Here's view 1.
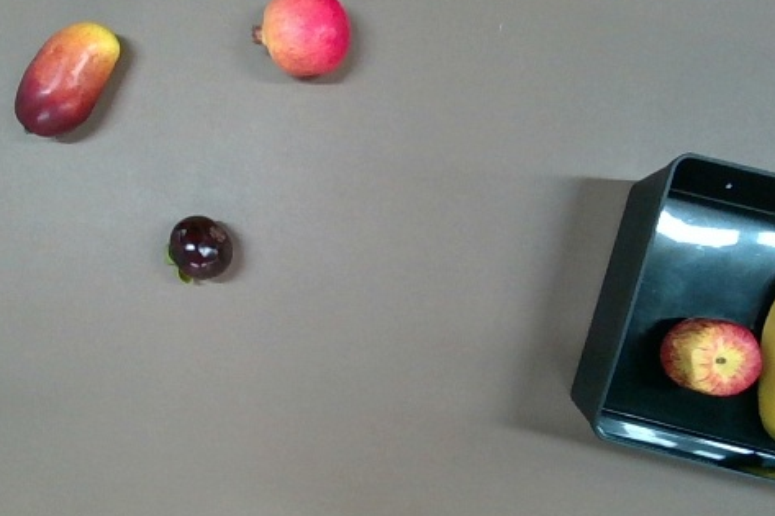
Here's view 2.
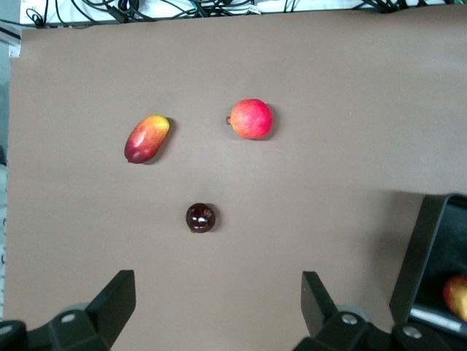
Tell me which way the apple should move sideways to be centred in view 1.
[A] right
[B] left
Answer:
[B] left
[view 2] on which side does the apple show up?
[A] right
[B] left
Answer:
[A] right
